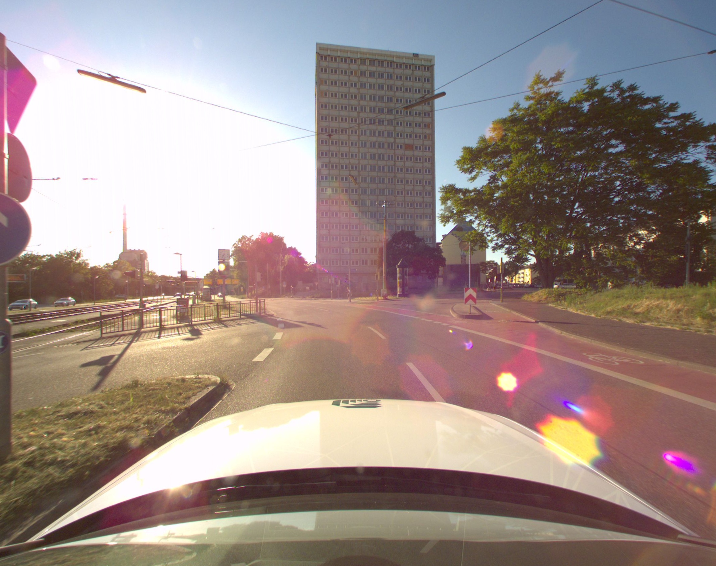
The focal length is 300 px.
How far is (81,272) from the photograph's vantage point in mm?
75074

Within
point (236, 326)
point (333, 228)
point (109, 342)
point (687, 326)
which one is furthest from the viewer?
point (333, 228)

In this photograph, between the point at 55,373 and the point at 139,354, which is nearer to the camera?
the point at 55,373

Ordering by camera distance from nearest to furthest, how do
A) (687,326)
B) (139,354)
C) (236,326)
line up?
(139,354)
(687,326)
(236,326)

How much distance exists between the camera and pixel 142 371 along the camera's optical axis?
19.5 feet

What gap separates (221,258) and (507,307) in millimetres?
23078

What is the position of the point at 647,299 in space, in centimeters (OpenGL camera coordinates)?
(1025, -59, -1080)

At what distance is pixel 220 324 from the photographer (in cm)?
1380

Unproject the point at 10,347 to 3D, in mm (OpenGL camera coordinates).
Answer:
(-11343, -2068, -9460)

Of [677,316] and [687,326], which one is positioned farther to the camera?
[677,316]

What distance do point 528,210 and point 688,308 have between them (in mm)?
12560

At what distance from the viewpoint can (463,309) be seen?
15.3 m

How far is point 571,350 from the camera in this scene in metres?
6.65

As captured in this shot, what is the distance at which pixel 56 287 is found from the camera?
6900 centimetres

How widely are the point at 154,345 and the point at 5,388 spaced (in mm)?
4037

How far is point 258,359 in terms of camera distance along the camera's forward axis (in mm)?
6548

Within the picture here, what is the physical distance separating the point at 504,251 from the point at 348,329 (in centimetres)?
2609

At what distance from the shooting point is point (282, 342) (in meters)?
8.70

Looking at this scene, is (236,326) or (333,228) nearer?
(236,326)

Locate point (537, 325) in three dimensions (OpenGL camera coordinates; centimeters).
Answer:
(613, -144, -1028)

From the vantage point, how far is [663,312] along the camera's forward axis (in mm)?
9691

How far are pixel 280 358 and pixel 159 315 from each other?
31.3 ft

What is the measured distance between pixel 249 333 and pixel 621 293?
15.9 meters
